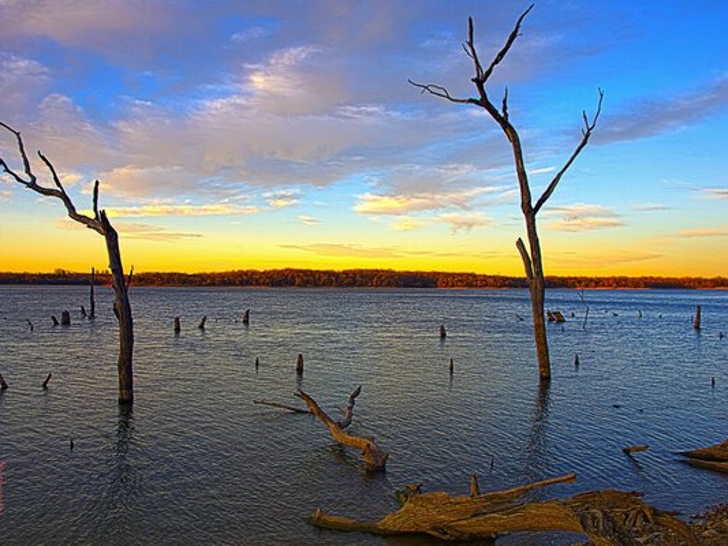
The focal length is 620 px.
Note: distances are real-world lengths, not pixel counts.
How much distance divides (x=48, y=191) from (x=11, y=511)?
11.0 meters

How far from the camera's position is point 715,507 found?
11.2 m

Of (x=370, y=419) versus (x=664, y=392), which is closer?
(x=370, y=419)

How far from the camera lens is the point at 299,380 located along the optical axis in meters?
25.5

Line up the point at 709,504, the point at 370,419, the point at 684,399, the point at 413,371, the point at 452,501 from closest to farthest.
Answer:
the point at 452,501 < the point at 709,504 < the point at 370,419 < the point at 684,399 < the point at 413,371

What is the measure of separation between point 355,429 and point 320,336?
2883 centimetres

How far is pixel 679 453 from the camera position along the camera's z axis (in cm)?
1500

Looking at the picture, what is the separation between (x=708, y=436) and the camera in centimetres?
1696

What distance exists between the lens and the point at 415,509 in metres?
9.62

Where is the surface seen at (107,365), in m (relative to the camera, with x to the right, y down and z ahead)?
(-12.24, 4.40, 29.16)

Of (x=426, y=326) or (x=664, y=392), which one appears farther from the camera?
(x=426, y=326)

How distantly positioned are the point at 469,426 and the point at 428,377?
925cm

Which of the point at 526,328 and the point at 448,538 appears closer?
the point at 448,538

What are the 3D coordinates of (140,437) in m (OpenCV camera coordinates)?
(-5.85, 4.30, 15.98)

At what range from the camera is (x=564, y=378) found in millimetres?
27218

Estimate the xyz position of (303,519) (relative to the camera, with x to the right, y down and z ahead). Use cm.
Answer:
(-104, 424, 1059)

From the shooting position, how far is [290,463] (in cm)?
1385

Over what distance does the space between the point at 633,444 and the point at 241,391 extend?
1337 cm

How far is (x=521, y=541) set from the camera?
387 inches

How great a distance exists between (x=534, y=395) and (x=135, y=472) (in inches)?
579

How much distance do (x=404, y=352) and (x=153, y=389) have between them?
16882 mm

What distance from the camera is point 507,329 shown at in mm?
55534

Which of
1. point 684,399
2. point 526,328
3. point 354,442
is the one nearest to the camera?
point 354,442
